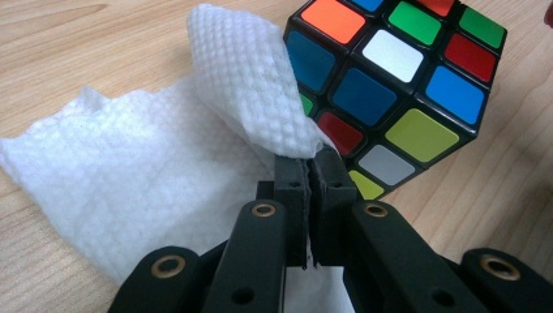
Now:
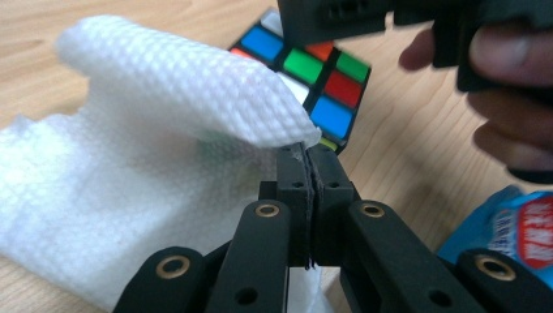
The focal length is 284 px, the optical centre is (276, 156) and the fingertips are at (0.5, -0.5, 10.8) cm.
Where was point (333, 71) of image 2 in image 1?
[454, 31]
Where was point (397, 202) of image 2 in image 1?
[509, 207]
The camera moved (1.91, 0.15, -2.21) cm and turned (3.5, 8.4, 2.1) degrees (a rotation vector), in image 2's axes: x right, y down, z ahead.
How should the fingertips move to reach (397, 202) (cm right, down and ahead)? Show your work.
Same point in image 1: (509, 207)
Lens distortion: small
Without the rotation = (509, 207) rotated by (-3.5, -8.4, -2.1) degrees = (450, 212)
Parallax in x = 450 - 397 = 53 px
Pixels from centre = 450 - 276 = 174 px
Depth = (focal length * move right - pixels from centre * move ahead) / parallax = (284 * 1.91 - 174 * (-2.21)) / 53 = (542.44 - (-384.54)) / 53 = 926.98 / 53 = 17.5 cm
Right of the camera = (x - centre x) * depth / focal length = (397 - 276) * 17.5 / 284 = 7.5 cm
Down from the camera = (y - centre y) * depth / focal length = (202 - 156) * 17.5 / 284 = 2.8 cm
Offset = (right, down, depth) - fingertips = (7.5, 2.8, 17.5) - (0.5, -0.5, 10.8) = (7.0, 3.3, 6.7) cm
If I closed now, would that point be between the fingertips? no
